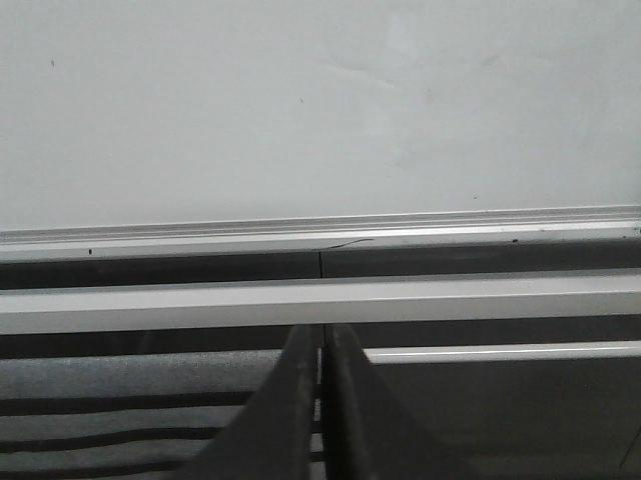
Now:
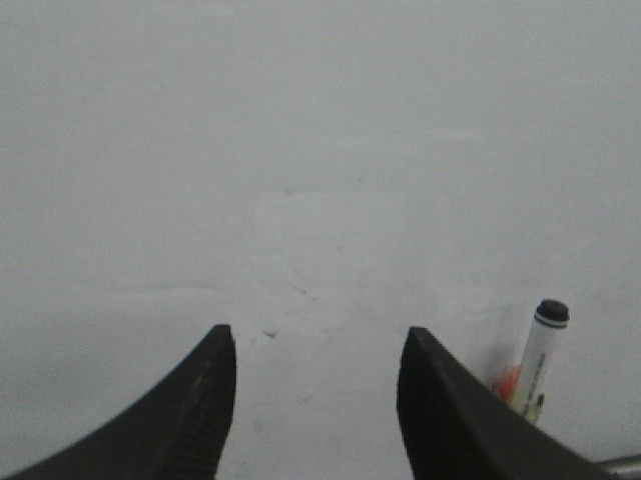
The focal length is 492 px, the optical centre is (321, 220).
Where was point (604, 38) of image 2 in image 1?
out of view
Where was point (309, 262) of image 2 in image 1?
out of view
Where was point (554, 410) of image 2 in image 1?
out of view
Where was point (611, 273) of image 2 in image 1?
out of view
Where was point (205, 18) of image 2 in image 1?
out of view
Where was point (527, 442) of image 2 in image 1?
on the gripper
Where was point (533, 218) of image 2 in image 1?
out of view
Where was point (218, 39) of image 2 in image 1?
out of view
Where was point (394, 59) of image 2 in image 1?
out of view
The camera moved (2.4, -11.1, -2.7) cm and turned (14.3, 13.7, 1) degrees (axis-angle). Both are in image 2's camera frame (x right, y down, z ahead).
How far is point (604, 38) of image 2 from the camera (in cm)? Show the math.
Match in image 1: out of view, so can't triangulate
Depth by eye ≈ 21.6 cm
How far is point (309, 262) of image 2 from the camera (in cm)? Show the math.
Match in image 1: out of view, so can't triangulate
Depth by eye ≈ 22.4 cm
